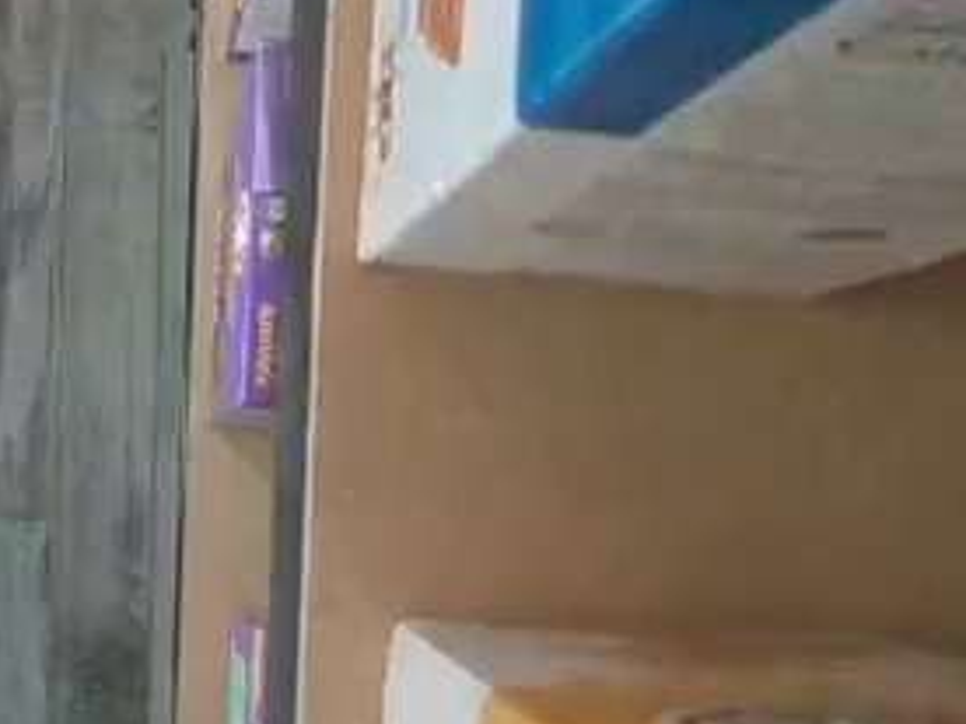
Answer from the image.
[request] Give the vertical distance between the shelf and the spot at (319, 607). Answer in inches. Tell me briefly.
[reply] It's 0.0 inches up.
